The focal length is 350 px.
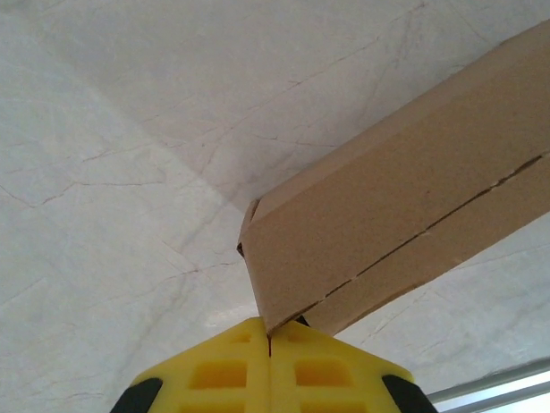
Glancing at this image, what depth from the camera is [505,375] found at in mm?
277

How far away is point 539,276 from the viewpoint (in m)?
0.266

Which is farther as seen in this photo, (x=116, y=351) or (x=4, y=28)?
(x=116, y=351)

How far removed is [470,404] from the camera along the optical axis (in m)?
0.279

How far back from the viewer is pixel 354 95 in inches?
9.39

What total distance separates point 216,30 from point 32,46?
120 mm

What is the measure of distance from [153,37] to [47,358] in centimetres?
24.3

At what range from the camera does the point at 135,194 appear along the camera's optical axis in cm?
24.1

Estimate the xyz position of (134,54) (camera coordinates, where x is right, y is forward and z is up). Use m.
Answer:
(-0.092, 0.227, 0.100)

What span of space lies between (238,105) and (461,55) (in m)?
0.155

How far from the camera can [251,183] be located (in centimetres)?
24.4

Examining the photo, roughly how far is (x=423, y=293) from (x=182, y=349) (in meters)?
0.184

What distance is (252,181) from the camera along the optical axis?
24.4cm

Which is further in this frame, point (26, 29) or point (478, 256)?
point (478, 256)

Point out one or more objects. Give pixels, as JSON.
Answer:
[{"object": "box", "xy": [407, 206]}]

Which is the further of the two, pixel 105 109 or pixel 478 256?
pixel 478 256

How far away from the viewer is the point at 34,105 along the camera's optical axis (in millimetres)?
228

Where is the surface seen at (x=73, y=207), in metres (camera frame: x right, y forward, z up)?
(-0.140, 0.240, -0.001)
